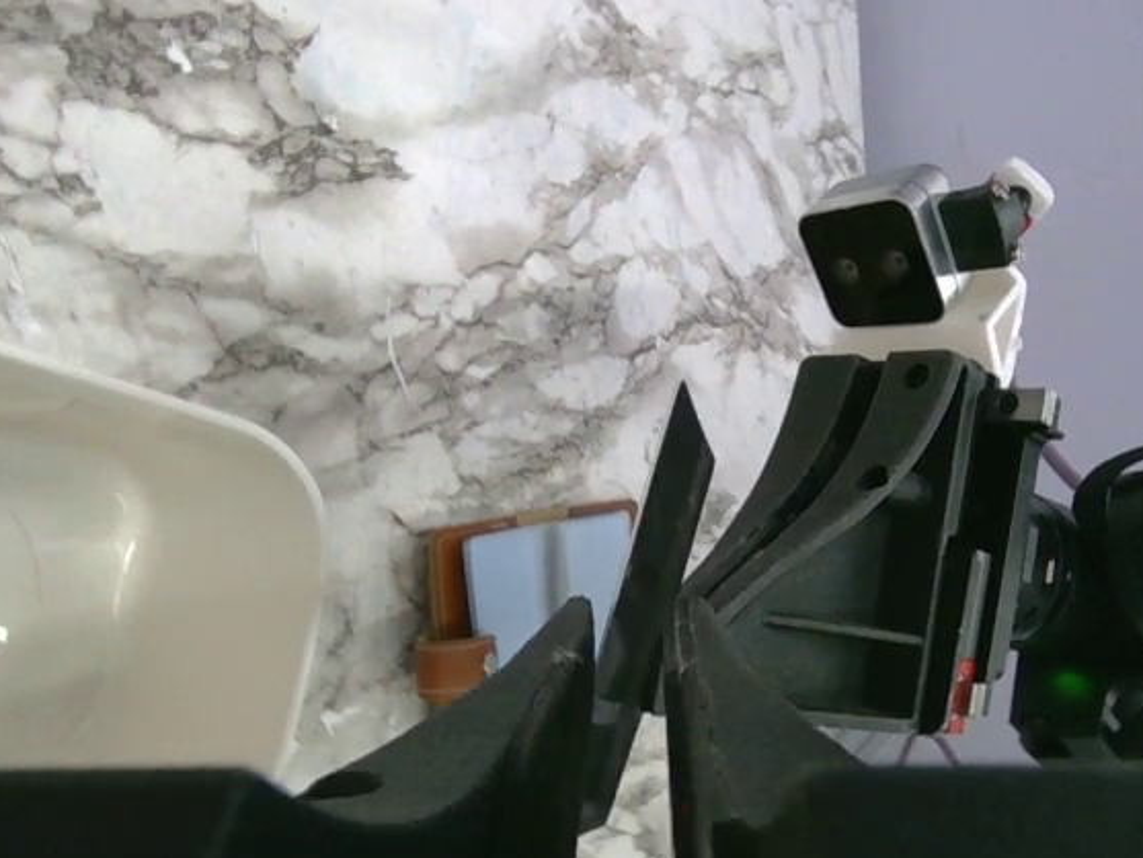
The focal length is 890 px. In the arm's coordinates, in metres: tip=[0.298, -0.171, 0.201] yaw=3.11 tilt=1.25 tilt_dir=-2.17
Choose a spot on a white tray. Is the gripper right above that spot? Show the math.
White tray: pixel (64, 542)
Spot straight below the gripper: (71, 589)
Offset right in the image ≈ -0.002 m
Offset up in the image ≈ 0.013 m
Image right, in the arm's axes = (cos(yaw), sin(yaw)) = (cos(3.11), sin(3.11)) = (-1.000, 0.032)
Image up, in the arm's axes = (-sin(yaw), cos(yaw)) = (-0.032, -1.000)
Move = offset right * image right + offset up * image up = -0.002 * (-1.000, 0.032) + 0.013 * (-0.032, -1.000) = (0.002, -0.013) m
Goal = tip + move = (0.298, -0.171) + (0.002, -0.013) = (0.300, -0.184) m
Distance to move = sqrt(0.002^2 + (-0.013)^2) = 0.013 m
Lined up (within 0.02 m)? 0.013 < 0.02, so yes
